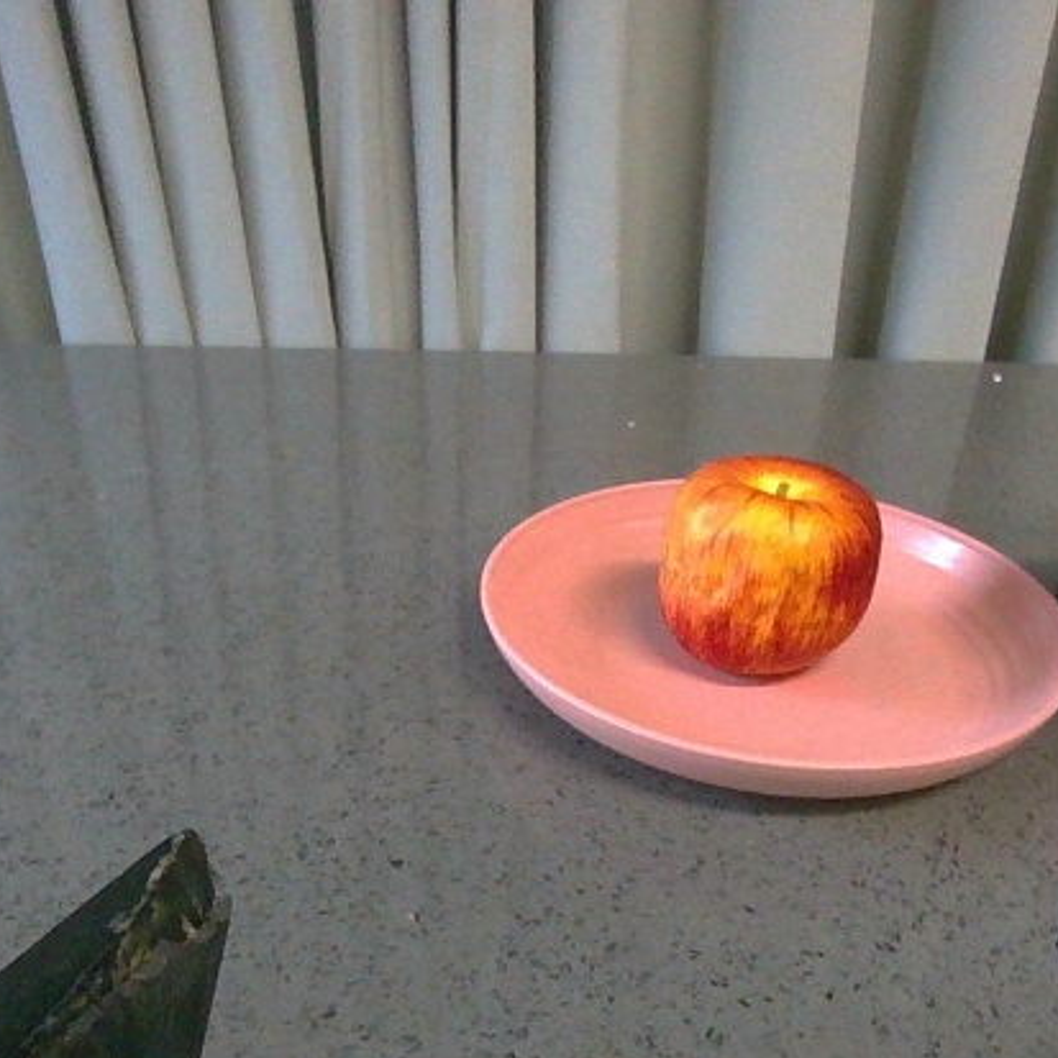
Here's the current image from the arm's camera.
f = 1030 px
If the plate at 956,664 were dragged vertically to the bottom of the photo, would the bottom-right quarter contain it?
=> yes
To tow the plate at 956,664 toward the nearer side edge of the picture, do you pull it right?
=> yes
